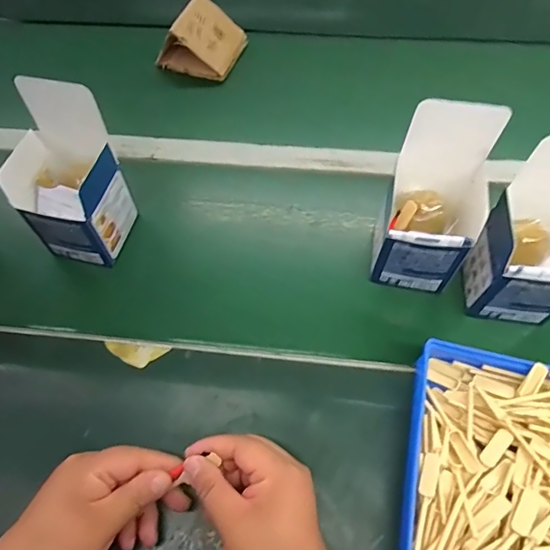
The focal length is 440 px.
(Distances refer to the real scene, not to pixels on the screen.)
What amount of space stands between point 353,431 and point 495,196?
26.6 centimetres

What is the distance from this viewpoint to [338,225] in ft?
1.76

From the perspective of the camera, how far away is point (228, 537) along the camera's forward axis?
319 mm

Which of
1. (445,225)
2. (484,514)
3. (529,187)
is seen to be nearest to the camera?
(484,514)

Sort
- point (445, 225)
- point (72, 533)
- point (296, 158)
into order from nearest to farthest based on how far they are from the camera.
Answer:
point (72, 533)
point (445, 225)
point (296, 158)

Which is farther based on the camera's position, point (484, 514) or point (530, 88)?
point (530, 88)

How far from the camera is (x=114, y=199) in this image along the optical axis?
1.558 ft

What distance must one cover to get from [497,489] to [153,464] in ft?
0.92

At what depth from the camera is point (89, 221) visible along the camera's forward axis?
43.7 cm

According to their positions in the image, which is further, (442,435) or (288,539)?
(442,435)

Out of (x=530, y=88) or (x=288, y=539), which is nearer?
(x=288, y=539)

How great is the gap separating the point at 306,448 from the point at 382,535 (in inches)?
3.59

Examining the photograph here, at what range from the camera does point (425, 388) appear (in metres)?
0.42

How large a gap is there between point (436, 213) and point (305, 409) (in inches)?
9.17

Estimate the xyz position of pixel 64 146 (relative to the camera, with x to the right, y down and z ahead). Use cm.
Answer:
(-21.8, -13.3, 44.4)

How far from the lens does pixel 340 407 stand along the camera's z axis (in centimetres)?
43.3

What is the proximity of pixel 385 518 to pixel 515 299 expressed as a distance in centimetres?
23.7

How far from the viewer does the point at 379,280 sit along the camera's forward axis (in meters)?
0.49

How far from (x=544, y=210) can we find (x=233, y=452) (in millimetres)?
363

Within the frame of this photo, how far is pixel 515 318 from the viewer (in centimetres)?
47.2

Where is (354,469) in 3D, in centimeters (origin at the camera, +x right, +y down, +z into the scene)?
(7.2, 17.6, 40.8)

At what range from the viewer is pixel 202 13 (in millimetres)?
642

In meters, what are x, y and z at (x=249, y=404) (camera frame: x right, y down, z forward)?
(-0.026, 0.129, 0.439)
